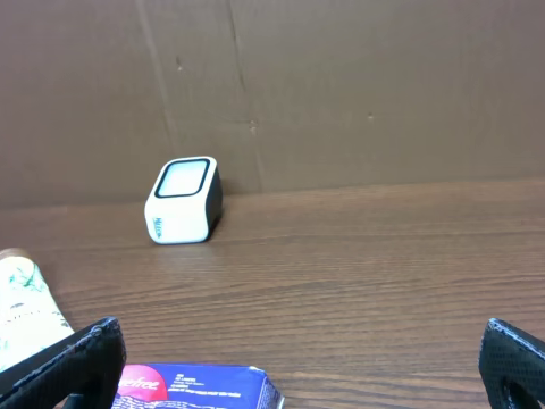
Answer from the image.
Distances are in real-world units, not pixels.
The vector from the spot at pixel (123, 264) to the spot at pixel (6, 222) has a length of 37 cm.
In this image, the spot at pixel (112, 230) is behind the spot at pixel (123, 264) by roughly 10 cm.
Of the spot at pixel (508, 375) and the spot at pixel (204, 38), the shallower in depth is the spot at pixel (508, 375).
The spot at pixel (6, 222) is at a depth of 72 cm.
